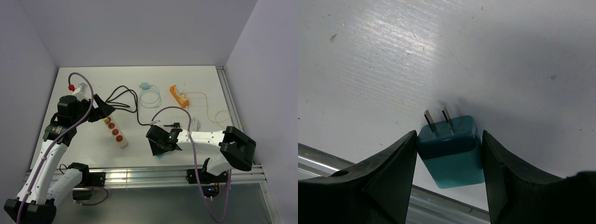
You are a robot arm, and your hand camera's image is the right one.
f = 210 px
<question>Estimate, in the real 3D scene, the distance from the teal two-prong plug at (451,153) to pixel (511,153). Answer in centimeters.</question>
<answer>4.6</answer>
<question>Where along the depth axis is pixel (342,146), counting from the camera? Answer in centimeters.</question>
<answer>18.6</answer>
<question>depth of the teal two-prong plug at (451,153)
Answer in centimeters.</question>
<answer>13.5</answer>
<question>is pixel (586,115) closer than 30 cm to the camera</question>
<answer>yes</answer>
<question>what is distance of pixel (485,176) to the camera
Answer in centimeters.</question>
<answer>13.4</answer>
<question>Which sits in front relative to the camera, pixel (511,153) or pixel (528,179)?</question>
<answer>pixel (528,179)</answer>
